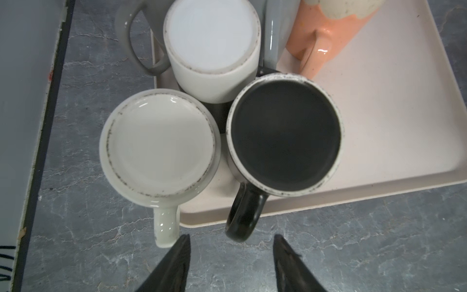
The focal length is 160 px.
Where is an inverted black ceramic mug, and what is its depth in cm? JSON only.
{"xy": [285, 136], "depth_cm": 10.9}
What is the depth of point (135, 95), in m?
0.118
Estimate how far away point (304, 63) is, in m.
0.185
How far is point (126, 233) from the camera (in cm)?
18.9
